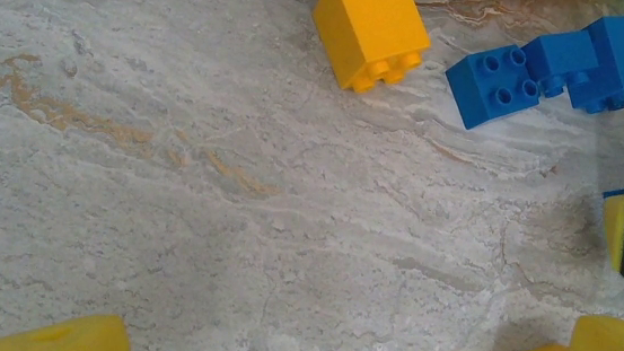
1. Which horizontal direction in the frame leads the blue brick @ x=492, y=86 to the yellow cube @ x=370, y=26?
left
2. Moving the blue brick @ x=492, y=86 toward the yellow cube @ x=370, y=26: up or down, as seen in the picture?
up
